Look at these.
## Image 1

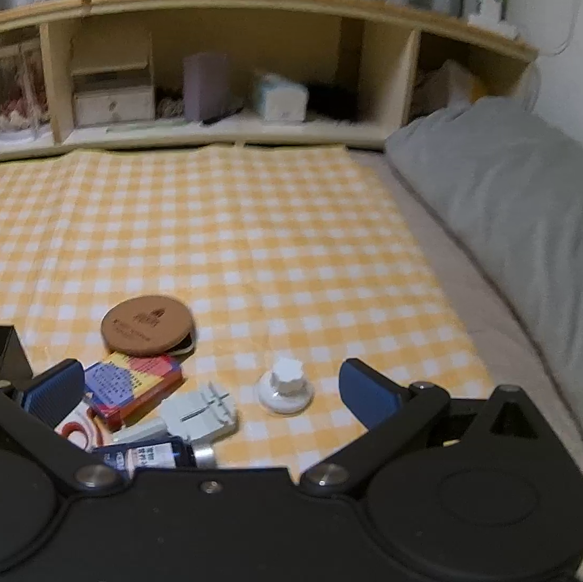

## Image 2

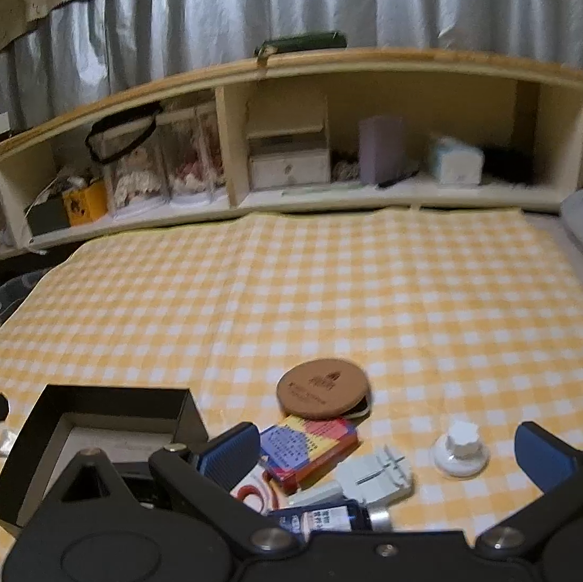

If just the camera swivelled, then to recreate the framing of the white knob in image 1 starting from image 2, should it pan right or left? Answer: Right
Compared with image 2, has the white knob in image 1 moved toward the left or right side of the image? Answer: Left
